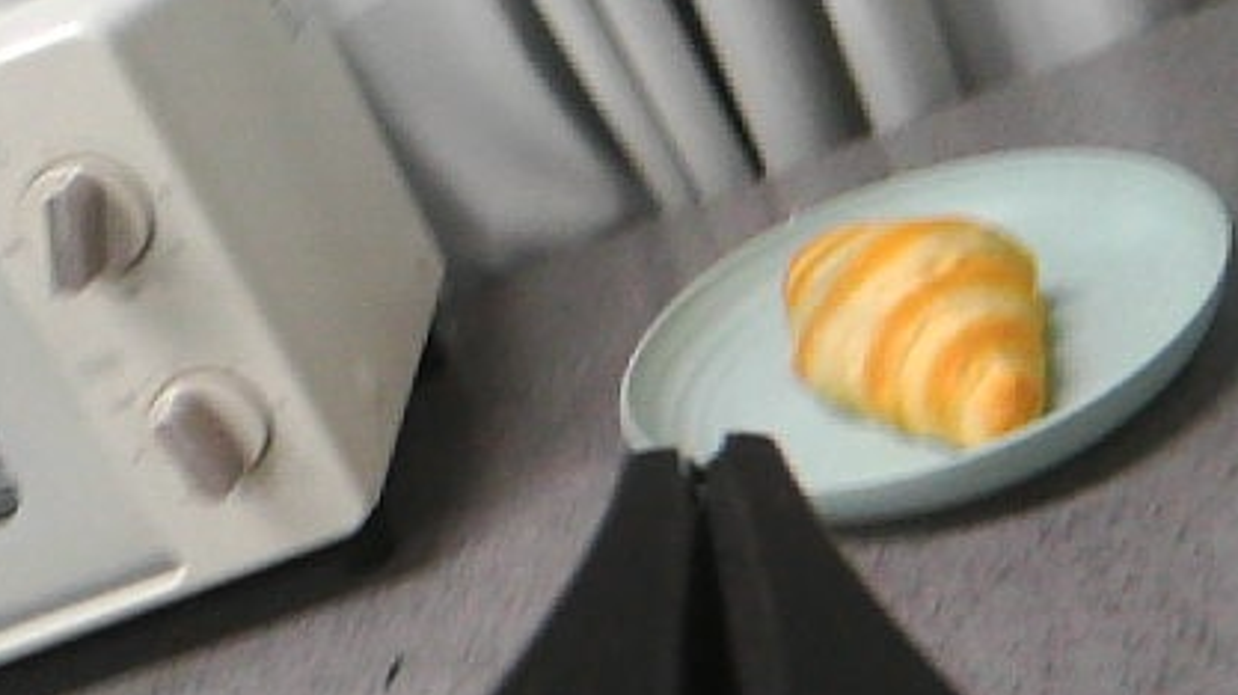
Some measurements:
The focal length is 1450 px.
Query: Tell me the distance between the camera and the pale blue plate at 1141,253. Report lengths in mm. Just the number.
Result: 480
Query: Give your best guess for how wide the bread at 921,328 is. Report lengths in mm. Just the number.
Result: 82
